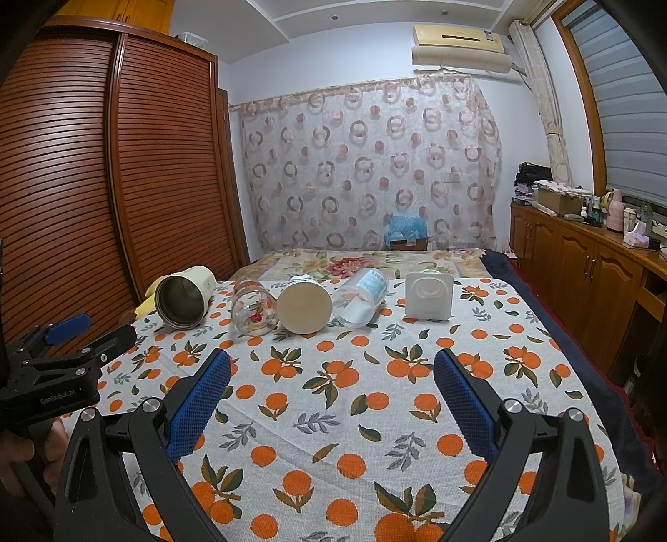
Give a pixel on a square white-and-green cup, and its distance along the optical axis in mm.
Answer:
(428, 296), 316 mm

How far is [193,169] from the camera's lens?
1083mm

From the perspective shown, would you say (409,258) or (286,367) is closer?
(286,367)

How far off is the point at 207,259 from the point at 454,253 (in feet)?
4.520

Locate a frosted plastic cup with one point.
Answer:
(361,298)

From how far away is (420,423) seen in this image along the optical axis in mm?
179

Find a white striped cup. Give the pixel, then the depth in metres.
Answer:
(304, 307), 0.319 metres

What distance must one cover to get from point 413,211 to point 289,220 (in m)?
1.122

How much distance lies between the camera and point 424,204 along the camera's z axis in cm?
201.0

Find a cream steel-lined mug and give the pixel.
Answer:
(184,296)

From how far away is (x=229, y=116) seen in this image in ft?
6.629

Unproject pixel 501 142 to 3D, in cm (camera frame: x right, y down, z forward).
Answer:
(144.7, -119.1, 160.1)

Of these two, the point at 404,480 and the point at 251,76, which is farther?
the point at 251,76

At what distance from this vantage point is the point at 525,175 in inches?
59.59

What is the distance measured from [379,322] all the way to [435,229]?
6.464ft

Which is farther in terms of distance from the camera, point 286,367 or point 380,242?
point 380,242

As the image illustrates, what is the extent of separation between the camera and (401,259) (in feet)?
4.520

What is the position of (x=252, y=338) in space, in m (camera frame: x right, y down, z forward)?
(-0.109, 0.077, 0.332)

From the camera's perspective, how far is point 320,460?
0.519 ft

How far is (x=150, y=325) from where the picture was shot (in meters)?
0.388

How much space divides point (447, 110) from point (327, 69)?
1.109m
